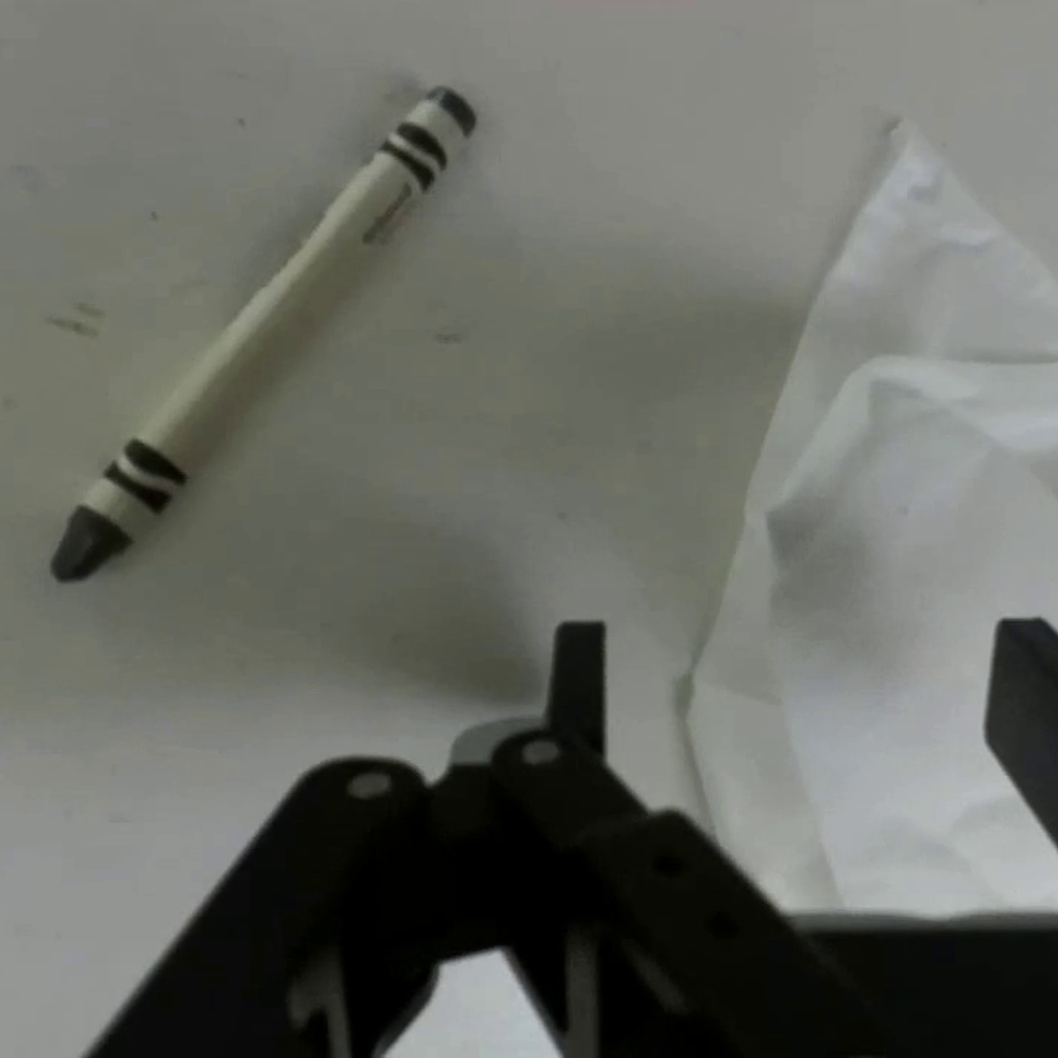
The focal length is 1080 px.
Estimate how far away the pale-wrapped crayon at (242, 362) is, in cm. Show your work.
Real span ≈ 9.1 cm
Edge pixels: (58, 581), (464, 99)
Span in pixels = sqrt((464 - 58)^2 + (581 - 99)^2) = 630 px
Depth = focal length * real span / span in pixels = 1080 * 9.1 / 630 = 15.6 cm
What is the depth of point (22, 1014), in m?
0.144
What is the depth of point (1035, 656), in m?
0.149
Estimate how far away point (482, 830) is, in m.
0.115
